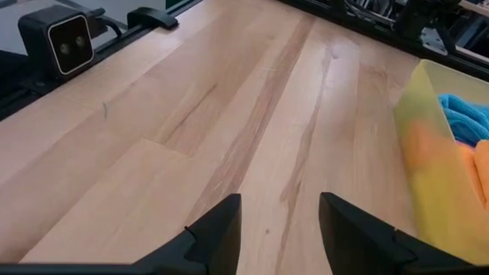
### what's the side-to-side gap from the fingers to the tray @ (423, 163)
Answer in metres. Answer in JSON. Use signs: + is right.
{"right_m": 0.153}

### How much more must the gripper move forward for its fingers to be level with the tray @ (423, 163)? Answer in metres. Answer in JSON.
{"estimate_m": 0.158}

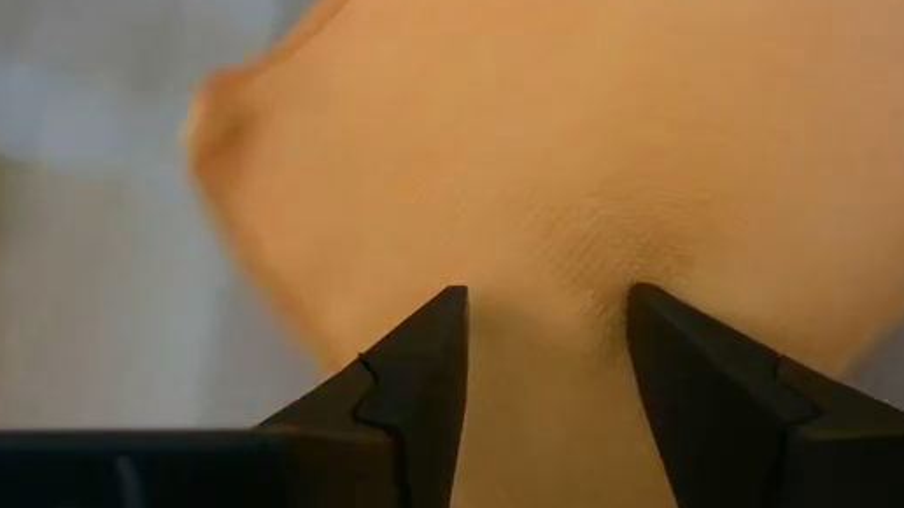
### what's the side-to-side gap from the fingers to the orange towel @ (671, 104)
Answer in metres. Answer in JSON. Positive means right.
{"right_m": 0.025}

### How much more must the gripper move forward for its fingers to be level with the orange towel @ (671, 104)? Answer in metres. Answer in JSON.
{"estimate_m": 0.019}

